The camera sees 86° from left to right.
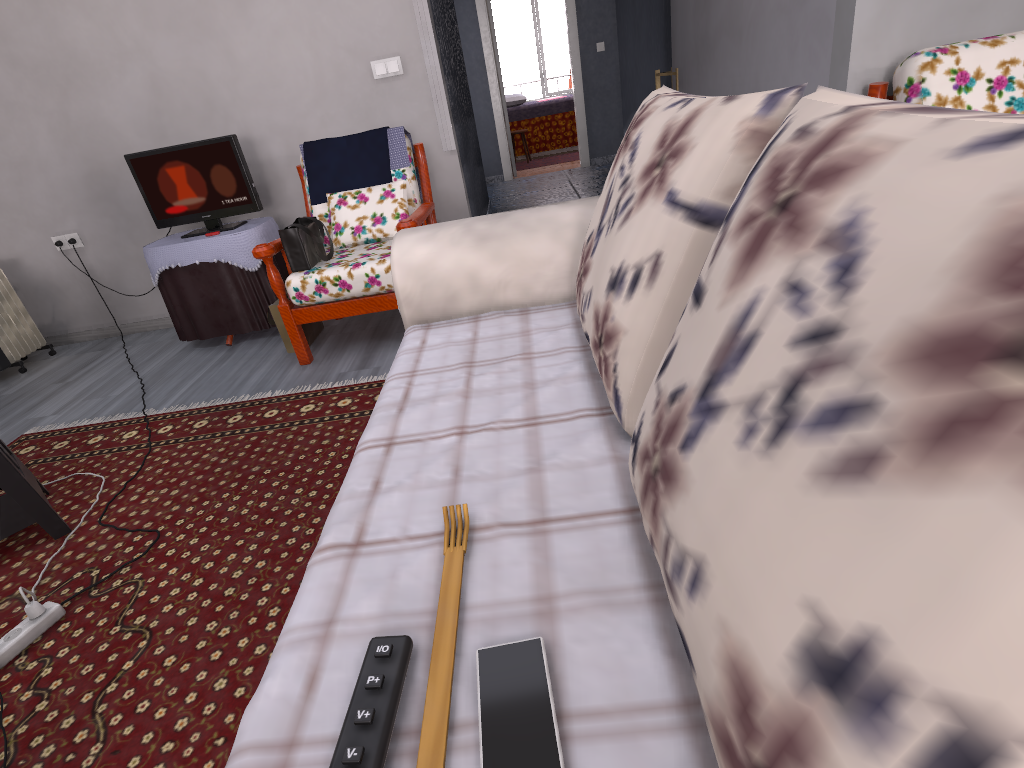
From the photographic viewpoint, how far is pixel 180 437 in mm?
2188

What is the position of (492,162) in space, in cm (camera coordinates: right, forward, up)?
(-23.3, 659.3, 264.2)

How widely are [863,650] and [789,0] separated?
258.1 centimetres

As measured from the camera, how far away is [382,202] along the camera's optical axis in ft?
8.930

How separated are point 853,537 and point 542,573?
42.9cm

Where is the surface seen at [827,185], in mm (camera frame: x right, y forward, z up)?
(247, 433, 155)

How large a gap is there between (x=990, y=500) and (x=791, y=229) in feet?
0.901

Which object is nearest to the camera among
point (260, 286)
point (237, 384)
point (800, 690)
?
point (800, 690)

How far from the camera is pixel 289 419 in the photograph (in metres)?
2.169

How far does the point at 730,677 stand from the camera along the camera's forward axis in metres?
0.395

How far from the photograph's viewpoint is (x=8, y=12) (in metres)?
2.769

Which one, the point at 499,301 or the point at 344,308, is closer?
the point at 499,301

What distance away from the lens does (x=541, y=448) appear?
3.014 ft

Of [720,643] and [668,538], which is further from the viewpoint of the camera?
[668,538]

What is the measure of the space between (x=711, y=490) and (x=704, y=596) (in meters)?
0.084

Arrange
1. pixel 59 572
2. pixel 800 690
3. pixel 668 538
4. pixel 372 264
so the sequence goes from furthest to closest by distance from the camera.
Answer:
pixel 372 264
pixel 59 572
pixel 668 538
pixel 800 690

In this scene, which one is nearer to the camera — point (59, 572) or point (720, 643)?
point (720, 643)

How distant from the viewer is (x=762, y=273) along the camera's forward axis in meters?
0.473

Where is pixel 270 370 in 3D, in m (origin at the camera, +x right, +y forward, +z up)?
(-1.161, 2.656, 0.065)

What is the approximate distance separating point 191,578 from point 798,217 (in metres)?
1.622

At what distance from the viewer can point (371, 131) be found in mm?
2770

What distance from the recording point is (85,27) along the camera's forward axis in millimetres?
2801

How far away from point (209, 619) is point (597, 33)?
658.4 centimetres
